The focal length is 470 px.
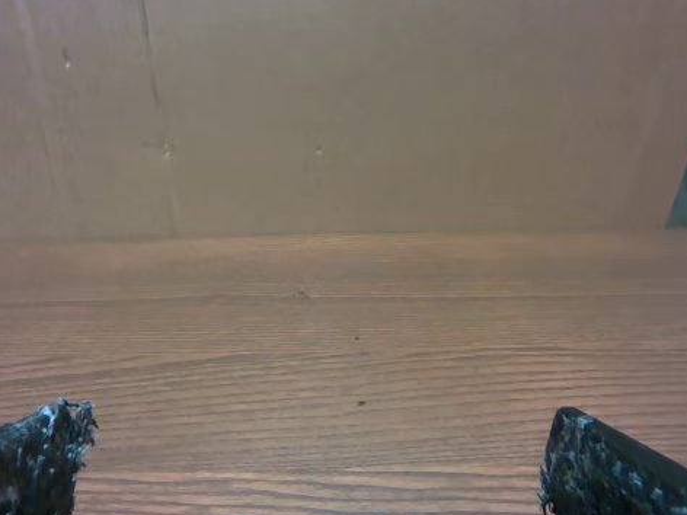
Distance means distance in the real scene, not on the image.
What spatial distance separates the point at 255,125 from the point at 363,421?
1.260 feet

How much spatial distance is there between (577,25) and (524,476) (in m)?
0.491

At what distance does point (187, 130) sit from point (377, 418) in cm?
41.7

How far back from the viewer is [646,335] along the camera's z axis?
1.406 feet

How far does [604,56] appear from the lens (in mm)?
557

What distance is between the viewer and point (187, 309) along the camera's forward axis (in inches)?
18.25

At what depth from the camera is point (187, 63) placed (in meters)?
0.538

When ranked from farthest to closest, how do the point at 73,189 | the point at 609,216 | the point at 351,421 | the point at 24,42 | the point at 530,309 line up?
1. the point at 609,216
2. the point at 73,189
3. the point at 24,42
4. the point at 530,309
5. the point at 351,421

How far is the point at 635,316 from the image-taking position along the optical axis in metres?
0.458

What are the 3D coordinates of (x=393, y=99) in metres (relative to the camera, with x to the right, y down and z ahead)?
(0.059, -0.189, 0.568)

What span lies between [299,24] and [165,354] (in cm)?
38.2

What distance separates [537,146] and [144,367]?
516 mm

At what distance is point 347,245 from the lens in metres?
0.599

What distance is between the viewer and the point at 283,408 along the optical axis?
34.6 centimetres

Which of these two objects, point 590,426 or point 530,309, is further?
point 530,309

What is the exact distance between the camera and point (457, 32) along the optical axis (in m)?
0.538

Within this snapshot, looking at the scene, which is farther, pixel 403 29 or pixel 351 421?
pixel 403 29

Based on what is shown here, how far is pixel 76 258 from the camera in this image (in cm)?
56.5

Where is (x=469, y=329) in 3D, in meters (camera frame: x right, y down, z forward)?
(0.114, 0.066, 0.436)

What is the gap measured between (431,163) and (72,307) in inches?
17.51

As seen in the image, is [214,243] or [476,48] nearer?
[476,48]

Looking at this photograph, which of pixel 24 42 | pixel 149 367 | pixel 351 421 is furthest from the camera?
pixel 24 42

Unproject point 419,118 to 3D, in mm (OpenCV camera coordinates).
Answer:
(92, -169, 579)
